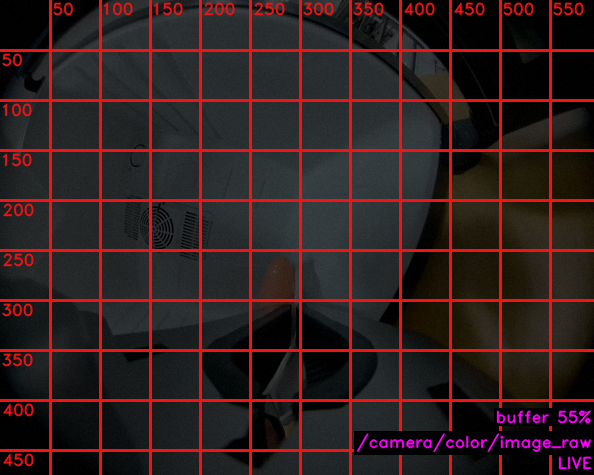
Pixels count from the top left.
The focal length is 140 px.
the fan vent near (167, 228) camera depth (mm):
197
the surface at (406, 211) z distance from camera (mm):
61
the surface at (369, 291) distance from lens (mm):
72
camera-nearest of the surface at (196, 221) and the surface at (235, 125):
surface at (235, 125)
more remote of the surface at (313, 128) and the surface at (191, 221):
surface at (191, 221)
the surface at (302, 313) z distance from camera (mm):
92
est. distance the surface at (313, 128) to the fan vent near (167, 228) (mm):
273
